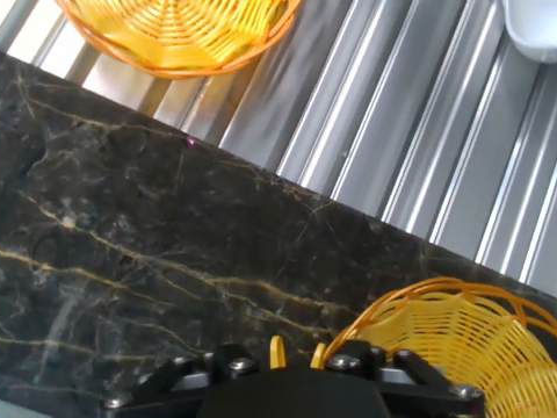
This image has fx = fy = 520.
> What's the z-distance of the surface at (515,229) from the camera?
37.3 centimeters
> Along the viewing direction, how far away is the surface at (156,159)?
29.9 centimeters
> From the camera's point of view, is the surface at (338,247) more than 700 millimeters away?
nope
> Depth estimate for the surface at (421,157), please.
35.5 centimeters
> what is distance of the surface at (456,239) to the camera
35.7 centimeters
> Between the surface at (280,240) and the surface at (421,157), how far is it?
11.8 centimeters
